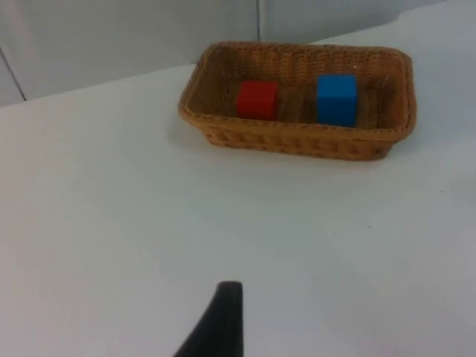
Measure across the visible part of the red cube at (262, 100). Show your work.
Physical size ≈ 5.2 cm
Endpoints: (237, 99), (277, 101)
Size in the image = sqrt((277 - 237)^2 + (101 - 99)^2) = 40 px
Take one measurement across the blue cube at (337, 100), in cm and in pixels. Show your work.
Physical size ≈ 4.9 cm
Endpoints: (317, 100), (356, 100)
Size in the image = 356 - 317 = 39 px
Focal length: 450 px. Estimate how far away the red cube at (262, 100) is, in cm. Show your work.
Distance from the camera = focal length * physical size / size in the image = 450 * 5.2 / 40 = 58.5 cm
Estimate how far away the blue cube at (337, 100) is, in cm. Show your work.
Distance from the camera = focal length * physical size / size in the image = 450 * 4.9 / 39 = 56.5 cm
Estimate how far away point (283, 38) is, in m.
0.81
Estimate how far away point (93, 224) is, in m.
0.54
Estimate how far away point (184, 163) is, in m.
0.61
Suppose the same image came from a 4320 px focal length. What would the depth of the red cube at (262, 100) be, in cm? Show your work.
Distance from the camera = focal length * physical size / size in the image = 4320 * 5.2 / 40 = 561.6 cm
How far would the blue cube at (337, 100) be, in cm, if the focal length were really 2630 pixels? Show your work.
Distance from the camera = focal length * physical size / size in the image = 2630 * 4.9 / 39 = 330.4 cm
